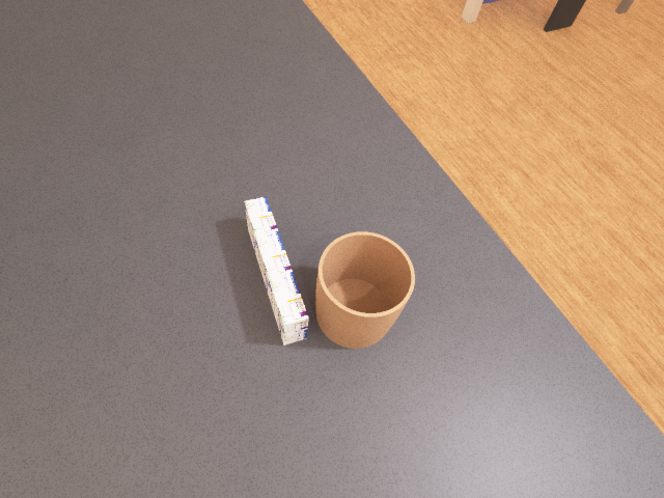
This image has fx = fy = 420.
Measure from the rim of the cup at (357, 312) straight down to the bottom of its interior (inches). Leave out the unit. 3.5
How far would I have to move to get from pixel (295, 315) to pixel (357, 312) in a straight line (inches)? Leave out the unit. 2.6
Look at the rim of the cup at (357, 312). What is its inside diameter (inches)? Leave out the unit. 3.4
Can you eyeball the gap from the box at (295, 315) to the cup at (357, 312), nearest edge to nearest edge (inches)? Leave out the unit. 0.6
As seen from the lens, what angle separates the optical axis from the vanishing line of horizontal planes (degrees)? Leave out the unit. 57
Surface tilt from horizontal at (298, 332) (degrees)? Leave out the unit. 90
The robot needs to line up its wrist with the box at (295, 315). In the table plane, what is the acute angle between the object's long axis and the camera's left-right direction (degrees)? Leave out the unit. 70
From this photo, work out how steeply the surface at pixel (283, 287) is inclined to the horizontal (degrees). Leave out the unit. 0
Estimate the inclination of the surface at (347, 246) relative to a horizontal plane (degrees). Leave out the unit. 90
